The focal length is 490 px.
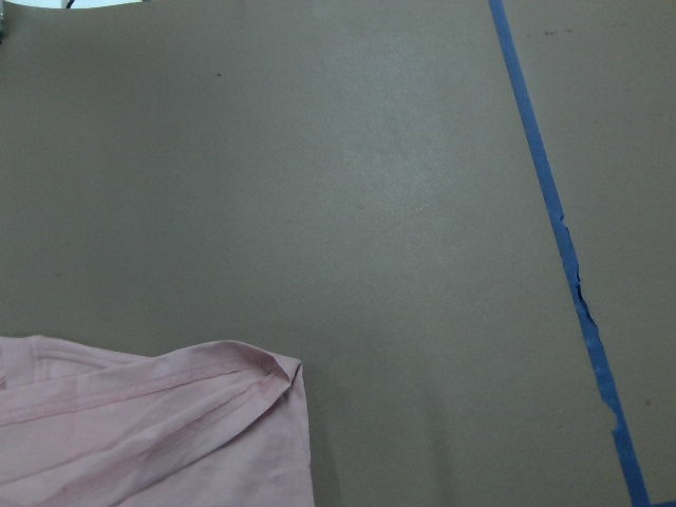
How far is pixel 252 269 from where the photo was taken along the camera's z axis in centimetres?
31.4

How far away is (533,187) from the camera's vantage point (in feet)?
1.08

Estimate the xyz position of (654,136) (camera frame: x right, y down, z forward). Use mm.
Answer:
(220, -81, 340)

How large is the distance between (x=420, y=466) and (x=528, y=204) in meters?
0.18

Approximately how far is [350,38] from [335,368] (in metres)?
0.24

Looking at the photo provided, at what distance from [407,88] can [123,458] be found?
0.997ft

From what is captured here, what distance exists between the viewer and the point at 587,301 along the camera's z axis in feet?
1.00

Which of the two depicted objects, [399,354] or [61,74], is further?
[61,74]

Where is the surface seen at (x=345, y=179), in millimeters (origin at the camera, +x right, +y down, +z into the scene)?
(4, -50, 334)

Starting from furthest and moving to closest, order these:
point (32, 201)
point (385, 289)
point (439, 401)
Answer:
point (32, 201), point (385, 289), point (439, 401)

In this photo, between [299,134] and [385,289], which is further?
[299,134]

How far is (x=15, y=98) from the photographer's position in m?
0.36

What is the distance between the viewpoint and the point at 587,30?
0.37 meters

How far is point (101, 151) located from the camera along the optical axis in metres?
0.34

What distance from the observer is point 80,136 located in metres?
0.35

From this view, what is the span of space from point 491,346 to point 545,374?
1.36 inches

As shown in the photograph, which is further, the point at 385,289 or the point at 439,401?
the point at 385,289

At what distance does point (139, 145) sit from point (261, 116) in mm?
87

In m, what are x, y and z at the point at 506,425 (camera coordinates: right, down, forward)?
(0.097, 0.100, 0.283)

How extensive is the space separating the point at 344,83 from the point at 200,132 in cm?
11.0

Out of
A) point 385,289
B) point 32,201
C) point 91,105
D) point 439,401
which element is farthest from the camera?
point 91,105

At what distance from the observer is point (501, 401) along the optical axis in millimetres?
287

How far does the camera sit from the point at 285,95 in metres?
0.35
